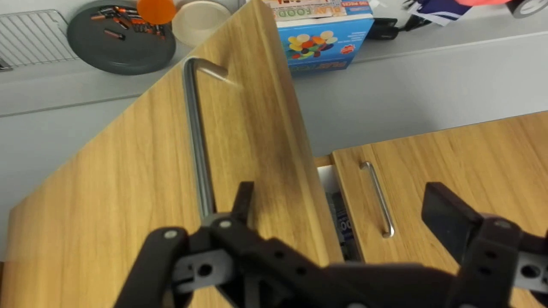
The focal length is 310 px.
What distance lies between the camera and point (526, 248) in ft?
0.363

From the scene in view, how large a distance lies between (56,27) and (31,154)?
32.0 centimetres

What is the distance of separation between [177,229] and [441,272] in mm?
87

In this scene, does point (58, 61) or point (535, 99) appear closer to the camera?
point (58, 61)

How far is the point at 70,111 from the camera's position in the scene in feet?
2.751

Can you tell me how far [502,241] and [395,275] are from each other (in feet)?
0.139

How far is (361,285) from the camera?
0.289ft

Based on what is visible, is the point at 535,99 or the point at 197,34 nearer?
the point at 197,34

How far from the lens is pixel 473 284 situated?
7.9cm

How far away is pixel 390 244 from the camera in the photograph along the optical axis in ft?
1.377

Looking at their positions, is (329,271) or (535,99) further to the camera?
(535,99)

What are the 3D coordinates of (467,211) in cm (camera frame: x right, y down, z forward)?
(7.7, 2.3, 12.7)

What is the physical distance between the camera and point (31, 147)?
0.795 meters

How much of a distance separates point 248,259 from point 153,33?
861 millimetres

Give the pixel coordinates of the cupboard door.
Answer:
(141, 171)

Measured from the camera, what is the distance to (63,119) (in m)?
0.829

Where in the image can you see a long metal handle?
(198, 141)

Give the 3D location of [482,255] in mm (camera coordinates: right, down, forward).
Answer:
(60, 29, 91)

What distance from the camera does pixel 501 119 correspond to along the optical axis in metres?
0.506
